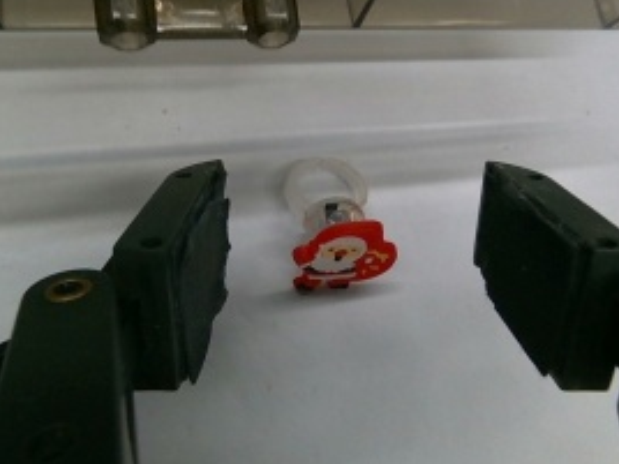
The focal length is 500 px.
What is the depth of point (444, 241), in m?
0.134
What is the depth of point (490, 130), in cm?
15.0
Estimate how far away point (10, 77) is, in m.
0.120
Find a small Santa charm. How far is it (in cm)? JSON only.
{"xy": [347, 255], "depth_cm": 11.1}
